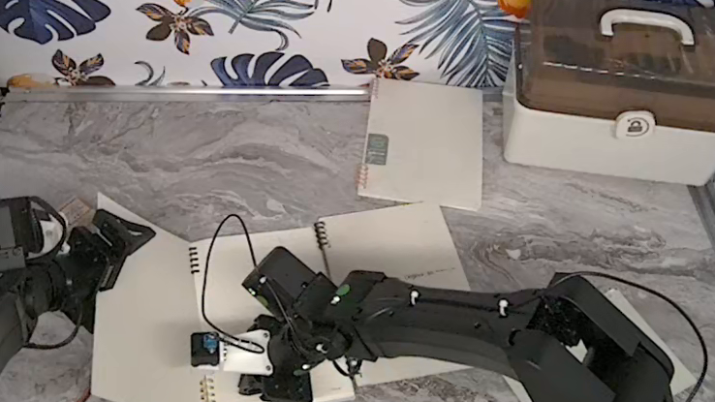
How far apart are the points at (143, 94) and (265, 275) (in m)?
0.64
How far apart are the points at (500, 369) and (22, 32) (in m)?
0.96
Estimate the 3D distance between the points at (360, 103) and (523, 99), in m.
0.29
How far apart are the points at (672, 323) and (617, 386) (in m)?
0.52
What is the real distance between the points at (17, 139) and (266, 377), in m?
0.64
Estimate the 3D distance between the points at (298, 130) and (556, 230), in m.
0.43
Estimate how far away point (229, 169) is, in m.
1.14
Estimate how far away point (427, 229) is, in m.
1.06
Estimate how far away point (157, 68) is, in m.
1.25
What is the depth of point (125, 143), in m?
1.17
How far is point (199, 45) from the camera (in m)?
1.21
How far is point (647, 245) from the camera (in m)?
1.05
